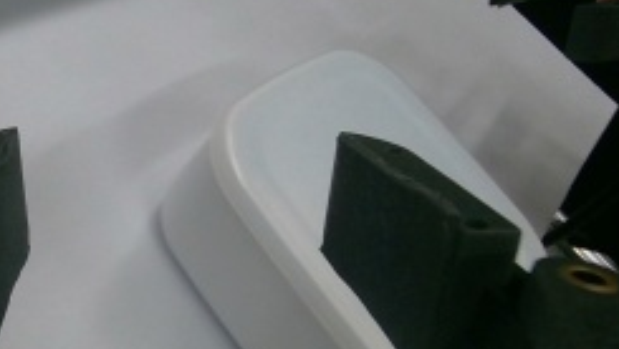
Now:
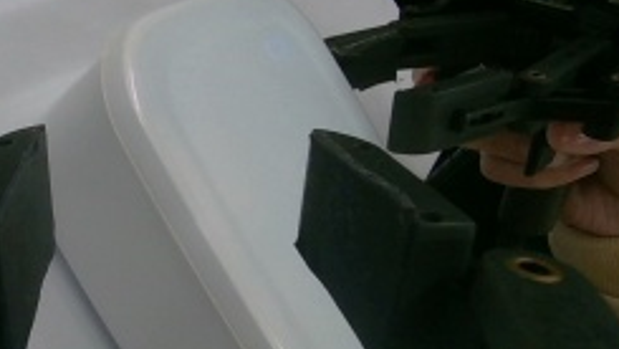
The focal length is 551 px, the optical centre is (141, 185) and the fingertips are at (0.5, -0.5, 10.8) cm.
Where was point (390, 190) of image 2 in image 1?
[430, 196]
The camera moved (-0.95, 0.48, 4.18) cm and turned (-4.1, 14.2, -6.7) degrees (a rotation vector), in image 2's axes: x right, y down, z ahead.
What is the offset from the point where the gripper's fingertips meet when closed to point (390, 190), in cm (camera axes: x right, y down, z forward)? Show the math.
Match in image 1: (430, 196)
Lens distortion: small
With the camera's turn undone = (430, 196) rotated by (4.1, -14.2, 6.7) degrees = (272, 180)
Parallax in x = 272 - 390 = -118 px
Pixels from centre = 272 - 141 = 131 px
Depth = (focal length * move right - pixels from centre * move ahead) / parallax = (551 * (-0.95) - 131 * 4.18) / (-118) = (-523.45 - 547.58) / (-118) = -1071.03 / (-118) = 9.1 cm
Right of the camera = (x - centre x) * depth / focal length = (390 - 141) * 9.1 / 551 = 4.1 cm
Down from the camera = (y - centre y) * depth / focal length = (190 - 185) * 9.1 / 551 = 0.1 cm
From the fingertips = (right, down, depth) - fingertips = (4.1, 0.1, 9.1) - (0.5, -0.5, 10.8) = (3.6, 0.6, -1.7) cm
Is that point where the fingertips would close? maybe
